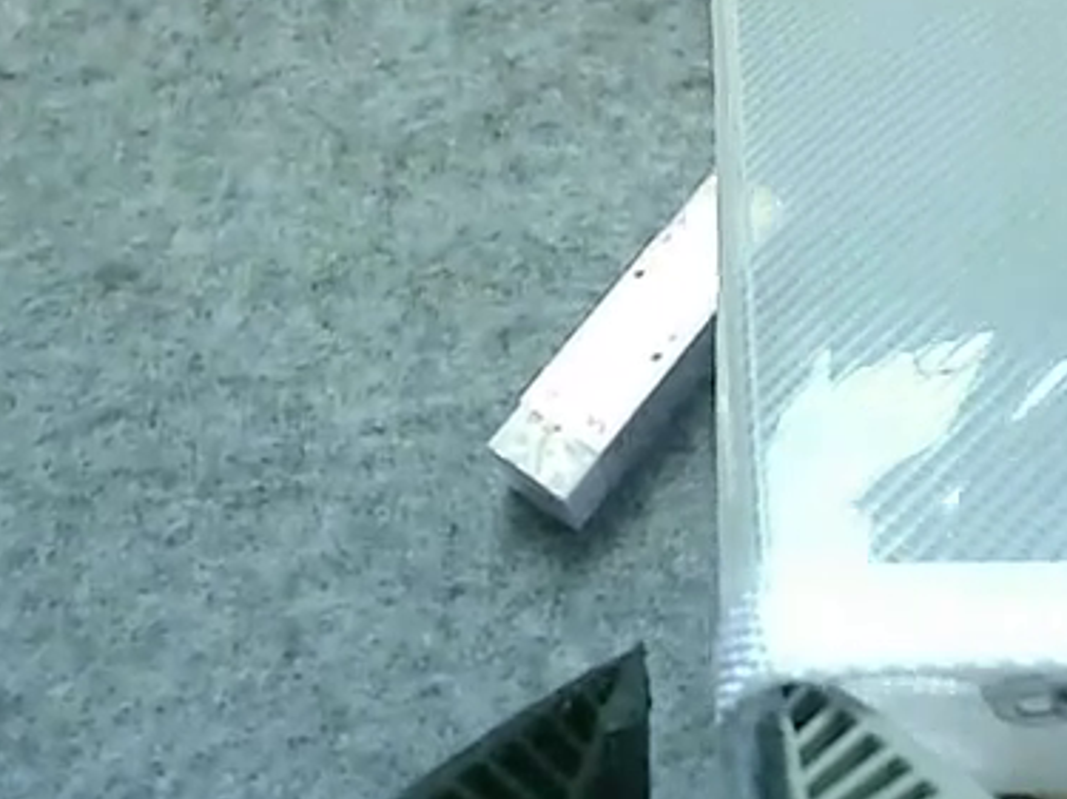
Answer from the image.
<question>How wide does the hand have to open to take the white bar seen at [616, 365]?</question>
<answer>2.0 centimeters</answer>
